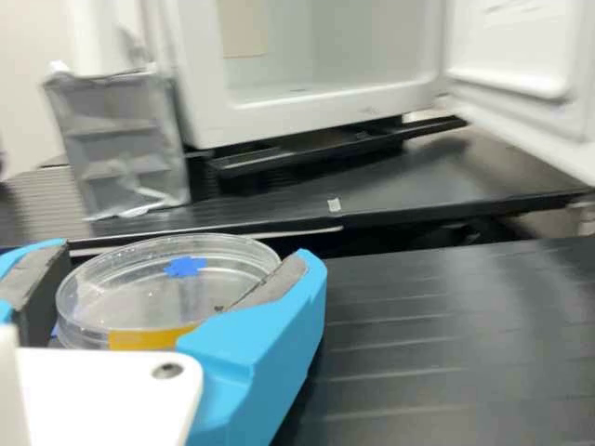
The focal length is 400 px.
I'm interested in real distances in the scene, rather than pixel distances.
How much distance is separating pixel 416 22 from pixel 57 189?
0.453m

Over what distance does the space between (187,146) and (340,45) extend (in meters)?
0.347

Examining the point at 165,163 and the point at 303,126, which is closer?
the point at 165,163

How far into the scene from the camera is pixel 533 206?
31.5 cm

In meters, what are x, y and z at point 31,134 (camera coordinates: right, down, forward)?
(-0.563, -0.185, 0.854)

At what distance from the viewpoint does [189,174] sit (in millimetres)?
435

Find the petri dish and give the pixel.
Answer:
[168,282]

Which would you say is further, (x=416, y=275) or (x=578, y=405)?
(x=416, y=275)

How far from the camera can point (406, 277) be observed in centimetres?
20.2

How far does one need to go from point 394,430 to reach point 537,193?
0.848 ft

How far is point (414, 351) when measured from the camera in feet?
0.506

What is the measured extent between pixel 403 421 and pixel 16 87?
97.7cm

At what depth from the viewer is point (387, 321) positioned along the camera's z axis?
0.172 metres

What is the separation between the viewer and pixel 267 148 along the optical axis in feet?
1.361

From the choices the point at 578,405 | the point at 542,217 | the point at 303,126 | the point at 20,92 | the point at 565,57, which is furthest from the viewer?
the point at 20,92

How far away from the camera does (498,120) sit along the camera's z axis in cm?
37.5

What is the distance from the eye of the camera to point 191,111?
361 millimetres

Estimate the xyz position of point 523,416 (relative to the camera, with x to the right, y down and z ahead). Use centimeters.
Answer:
(6.8, 6.0, 12.5)
